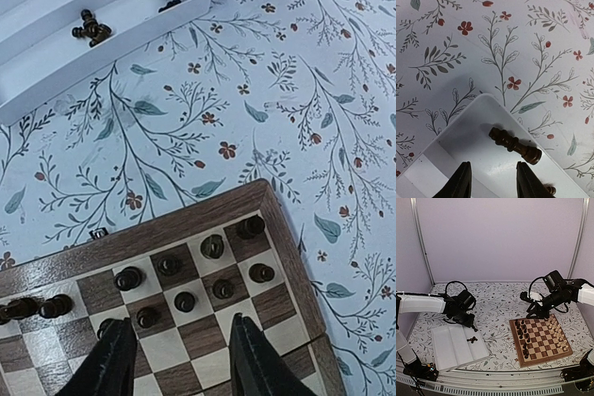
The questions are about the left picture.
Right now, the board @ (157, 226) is 6.1 inches from the gripper tips.
